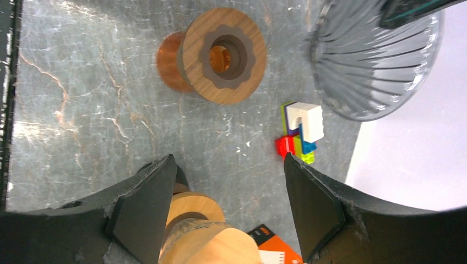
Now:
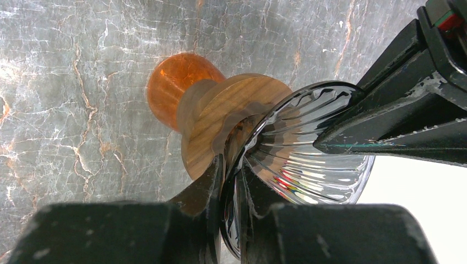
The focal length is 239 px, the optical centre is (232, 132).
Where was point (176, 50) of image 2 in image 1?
[167, 32]
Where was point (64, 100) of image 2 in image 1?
[99, 83]
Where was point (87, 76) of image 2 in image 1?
[110, 63]
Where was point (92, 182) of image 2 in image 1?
[131, 146]
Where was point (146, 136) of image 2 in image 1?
[162, 103]
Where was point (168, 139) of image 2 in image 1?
[180, 104]
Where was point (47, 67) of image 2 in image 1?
[84, 61]
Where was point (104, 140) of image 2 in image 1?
[132, 110]
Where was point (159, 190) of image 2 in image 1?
[183, 150]
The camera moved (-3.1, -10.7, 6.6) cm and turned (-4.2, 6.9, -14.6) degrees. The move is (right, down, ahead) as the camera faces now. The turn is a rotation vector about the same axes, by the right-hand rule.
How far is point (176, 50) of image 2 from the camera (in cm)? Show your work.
Same point in image 1: (167, 32)
Lens distortion: small
Corrected for the turn = (167, 32) rotated by (4.2, -6.9, 14.6) degrees = (164, -11)
Shift in y = -11 - 50 = -61 px
Pixels from centre = -11 - 132 = -143 px
Depth = (focal length * move down - pixels from centre * move ahead) / shift = (239 * (-10.7) - (-143) * 6.6) / (-61) = (-2557.3 - (-943.8)) / (-61) = -1613.5 / (-61) = 26.5 cm
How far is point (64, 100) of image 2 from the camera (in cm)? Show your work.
Same point in image 1: (99, 83)
Lens distortion: small
Corrected for the turn = (99, 83) rotated by (4.2, -6.9, 14.6) degrees = (76, 21)
Shift in y = 21 - 100 = -79 px
Pixels from centre = 21 - 132 = -111 px
Depth = (focal length * move down - pixels from centre * move ahead) / shift = (239 * (-10.7) - (-111) * 6.6) / (-79) = (-2557.3 - (-732.6)) / (-79) = -1824.7 / (-79) = 23.1 cm
